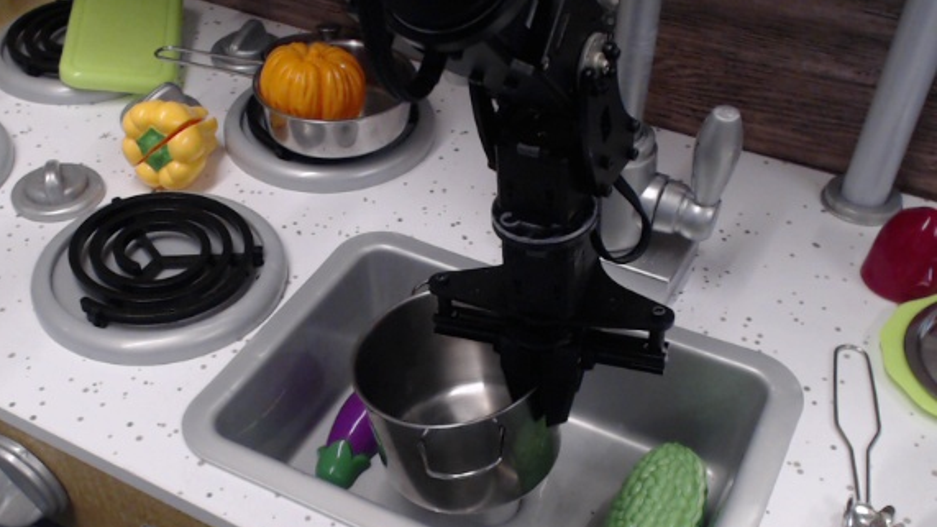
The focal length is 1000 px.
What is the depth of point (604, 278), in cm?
41.4
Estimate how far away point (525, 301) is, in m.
0.400
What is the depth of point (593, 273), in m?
0.417
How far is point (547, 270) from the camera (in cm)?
38.4
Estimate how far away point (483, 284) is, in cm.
41.9
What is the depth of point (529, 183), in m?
0.357
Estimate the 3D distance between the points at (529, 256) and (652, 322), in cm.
5.7
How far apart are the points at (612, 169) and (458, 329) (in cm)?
10.6
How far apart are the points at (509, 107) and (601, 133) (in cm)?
4.3
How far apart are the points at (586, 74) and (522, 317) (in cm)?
11.4
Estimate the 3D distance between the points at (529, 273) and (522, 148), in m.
0.057
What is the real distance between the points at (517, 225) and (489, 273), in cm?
5.3
